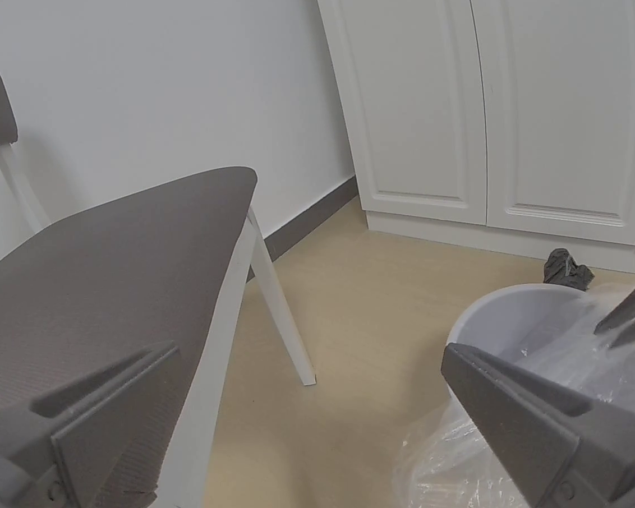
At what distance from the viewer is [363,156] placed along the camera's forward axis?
832mm

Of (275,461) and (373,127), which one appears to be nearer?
(275,461)

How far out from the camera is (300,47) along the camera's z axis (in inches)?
32.54

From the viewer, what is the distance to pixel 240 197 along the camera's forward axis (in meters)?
0.27

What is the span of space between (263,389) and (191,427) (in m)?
0.48

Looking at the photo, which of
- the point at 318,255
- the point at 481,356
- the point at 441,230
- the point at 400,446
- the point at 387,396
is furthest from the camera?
the point at 318,255

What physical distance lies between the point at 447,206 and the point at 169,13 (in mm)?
888

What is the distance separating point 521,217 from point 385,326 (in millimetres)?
430

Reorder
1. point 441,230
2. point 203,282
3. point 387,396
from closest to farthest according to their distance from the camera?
1. point 203,282
2. point 387,396
3. point 441,230

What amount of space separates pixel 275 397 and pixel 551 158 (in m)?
0.77

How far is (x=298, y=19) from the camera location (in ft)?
2.58

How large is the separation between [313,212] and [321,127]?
0.32 m

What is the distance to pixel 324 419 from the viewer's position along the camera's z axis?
1.631 ft

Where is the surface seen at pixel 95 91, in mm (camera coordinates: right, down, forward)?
(-479, -329, 453)

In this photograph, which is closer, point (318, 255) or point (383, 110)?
point (383, 110)

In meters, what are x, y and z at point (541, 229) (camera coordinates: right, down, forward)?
(0.553, -0.041, 0.609)

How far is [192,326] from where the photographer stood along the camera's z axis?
0.425 feet

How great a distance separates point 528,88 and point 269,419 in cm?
83.8

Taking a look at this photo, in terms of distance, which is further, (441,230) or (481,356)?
(441,230)

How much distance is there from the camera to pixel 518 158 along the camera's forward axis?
0.56 m

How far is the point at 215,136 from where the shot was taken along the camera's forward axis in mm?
702

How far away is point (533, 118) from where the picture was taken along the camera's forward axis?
490mm

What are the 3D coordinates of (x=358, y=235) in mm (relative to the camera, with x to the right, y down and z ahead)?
(141, -63, 997)
